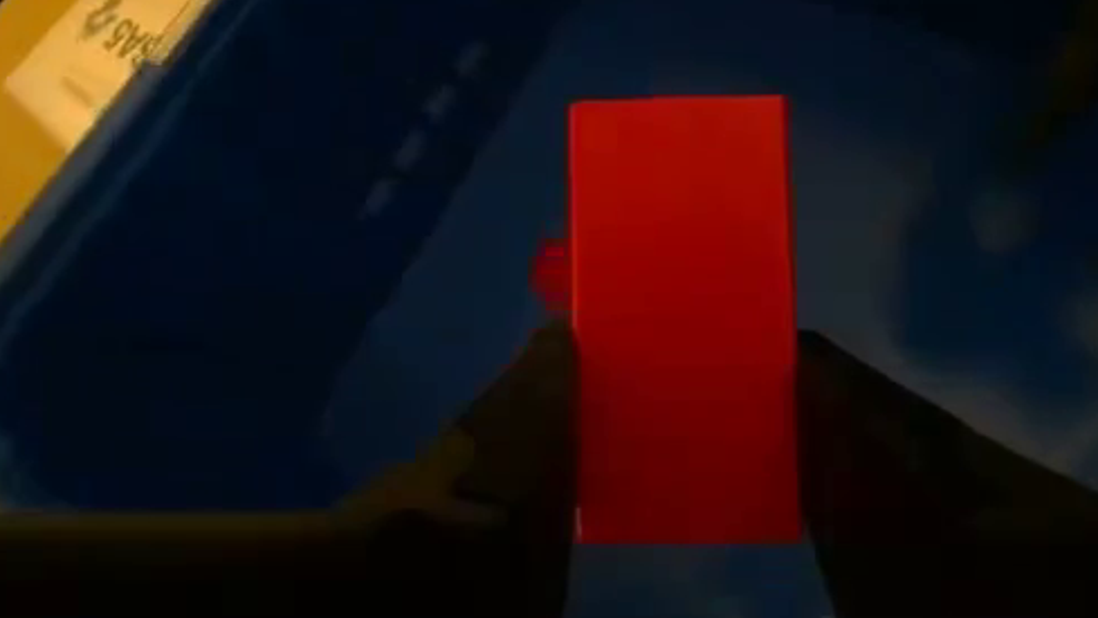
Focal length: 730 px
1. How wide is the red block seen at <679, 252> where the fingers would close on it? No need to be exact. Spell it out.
Three centimetres.
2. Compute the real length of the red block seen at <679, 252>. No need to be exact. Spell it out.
Six centimetres.
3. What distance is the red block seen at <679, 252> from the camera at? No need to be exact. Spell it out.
Ten centimetres.
